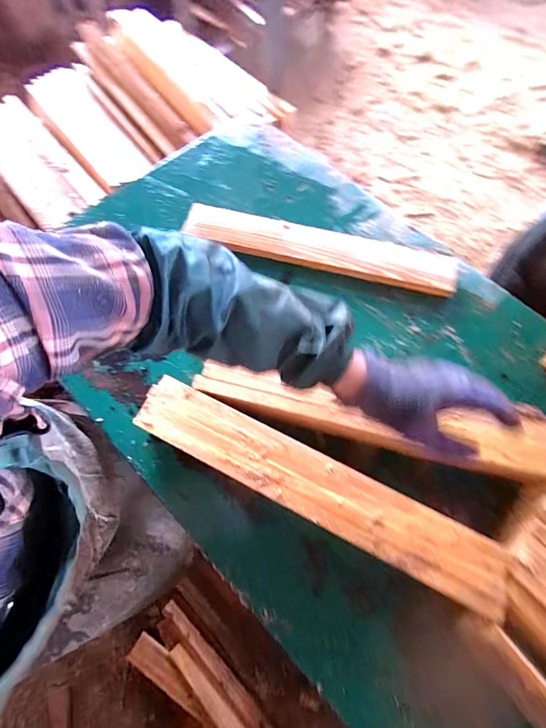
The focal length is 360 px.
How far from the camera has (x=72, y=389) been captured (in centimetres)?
57.1

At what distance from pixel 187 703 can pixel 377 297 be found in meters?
1.242

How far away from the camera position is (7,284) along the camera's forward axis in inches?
7.99

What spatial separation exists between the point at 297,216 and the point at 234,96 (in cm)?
71.8

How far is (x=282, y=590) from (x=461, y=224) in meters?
1.895

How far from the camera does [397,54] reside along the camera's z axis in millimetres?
2174

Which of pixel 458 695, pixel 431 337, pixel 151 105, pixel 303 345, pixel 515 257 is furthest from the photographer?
pixel 151 105

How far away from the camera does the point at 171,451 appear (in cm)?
53.1

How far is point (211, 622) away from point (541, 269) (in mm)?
1252

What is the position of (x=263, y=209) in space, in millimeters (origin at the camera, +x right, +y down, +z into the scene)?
(-21, -327, 763)

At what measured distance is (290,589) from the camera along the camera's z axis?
483mm

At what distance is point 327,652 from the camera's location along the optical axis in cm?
45.4

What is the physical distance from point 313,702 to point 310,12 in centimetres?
316.0

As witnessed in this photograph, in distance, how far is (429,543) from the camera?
0.424m

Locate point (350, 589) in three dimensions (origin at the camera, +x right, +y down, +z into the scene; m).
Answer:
(0.102, 0.296, 0.473)

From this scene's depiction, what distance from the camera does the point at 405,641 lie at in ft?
1.485

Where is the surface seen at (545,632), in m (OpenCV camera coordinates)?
(0.304, 0.300, 0.402)

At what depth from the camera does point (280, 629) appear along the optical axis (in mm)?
466

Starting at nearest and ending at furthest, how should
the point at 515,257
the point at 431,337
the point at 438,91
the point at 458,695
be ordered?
the point at 458,695 → the point at 431,337 → the point at 515,257 → the point at 438,91

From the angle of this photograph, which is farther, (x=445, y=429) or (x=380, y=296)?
(x=380, y=296)

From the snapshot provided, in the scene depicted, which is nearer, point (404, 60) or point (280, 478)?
point (280, 478)

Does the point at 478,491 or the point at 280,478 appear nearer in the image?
the point at 280,478

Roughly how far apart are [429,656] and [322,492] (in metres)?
0.241
